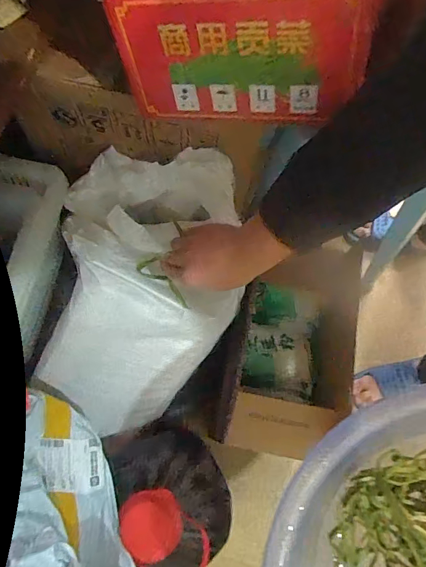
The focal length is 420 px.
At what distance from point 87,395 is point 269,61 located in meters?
0.508

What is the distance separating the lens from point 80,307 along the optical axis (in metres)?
0.583

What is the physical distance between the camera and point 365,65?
352 mm

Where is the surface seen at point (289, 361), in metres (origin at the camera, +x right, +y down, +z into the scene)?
(0.151, 0.156, 0.824)

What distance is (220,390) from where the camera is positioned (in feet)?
2.609

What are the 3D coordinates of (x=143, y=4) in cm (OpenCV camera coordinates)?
(-5.9, -23.6, 35.2)

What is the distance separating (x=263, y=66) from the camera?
0.373m

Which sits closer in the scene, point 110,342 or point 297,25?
point 297,25

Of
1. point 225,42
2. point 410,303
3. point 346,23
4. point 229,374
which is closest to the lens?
point 346,23

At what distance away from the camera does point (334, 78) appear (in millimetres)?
367

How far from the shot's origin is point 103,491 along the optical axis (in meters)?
0.524

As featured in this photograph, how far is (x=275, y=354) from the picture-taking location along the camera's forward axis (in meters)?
0.827

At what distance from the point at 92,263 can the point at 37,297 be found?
102mm

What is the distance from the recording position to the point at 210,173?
0.576 metres

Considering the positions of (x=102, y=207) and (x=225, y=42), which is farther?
(x=102, y=207)

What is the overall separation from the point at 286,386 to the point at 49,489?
0.462m

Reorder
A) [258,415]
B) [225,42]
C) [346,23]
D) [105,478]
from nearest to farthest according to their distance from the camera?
[346,23] → [225,42] → [105,478] → [258,415]

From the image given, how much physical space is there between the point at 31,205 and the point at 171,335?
26.9 cm

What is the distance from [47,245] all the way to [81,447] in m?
0.280

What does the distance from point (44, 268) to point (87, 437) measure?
0.796ft

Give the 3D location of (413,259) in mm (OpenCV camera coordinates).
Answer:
(487, -59, 1006)

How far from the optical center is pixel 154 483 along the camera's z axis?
0.570 meters

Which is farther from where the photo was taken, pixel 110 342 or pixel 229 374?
pixel 229 374
